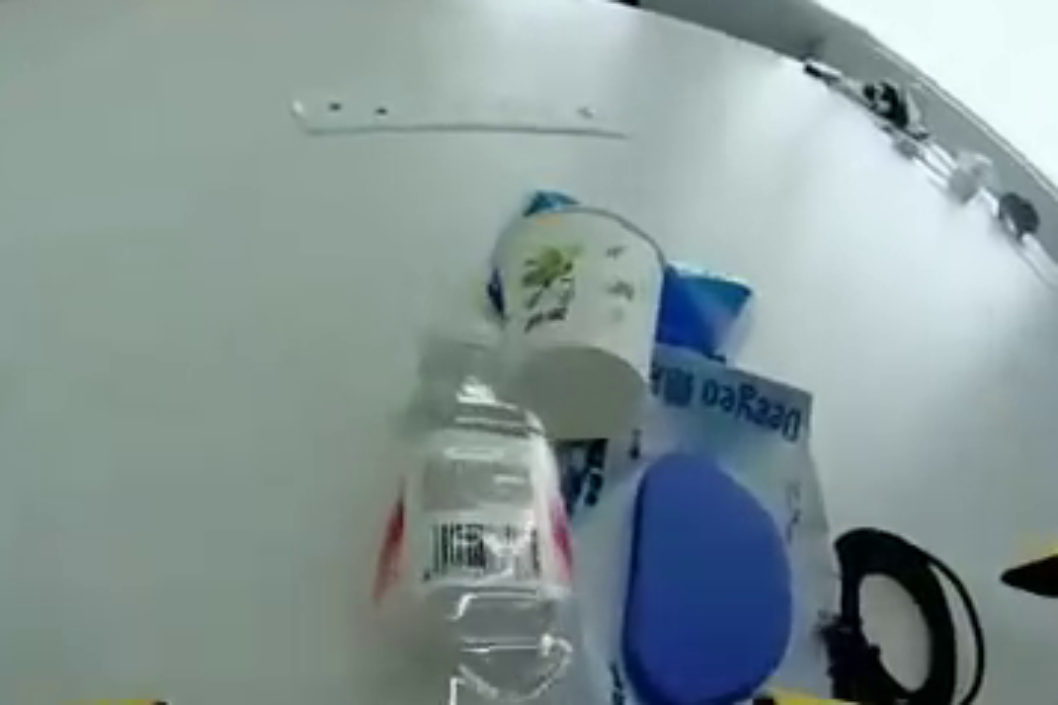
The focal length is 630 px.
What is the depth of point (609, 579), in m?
0.21
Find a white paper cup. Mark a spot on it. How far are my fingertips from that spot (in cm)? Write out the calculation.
Where the fingertips would meet: at (448, 673), depth ≈ 12.4 cm
White paper cup: at (582, 274), depth ≈ 22.9 cm
Forward = object depth - fingertip depth = 22.9 - 12.4 = 10.5 cm
Right of the fingertips ≈ 4.8 cm
Down from the fingertips ≈ -11.0 cm
Distance = √(forward² + right² + down²) = √(10.5² + 4.8² + (-11.0)²) = 15.9 cm
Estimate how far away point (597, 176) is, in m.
0.42
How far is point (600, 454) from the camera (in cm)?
24.3
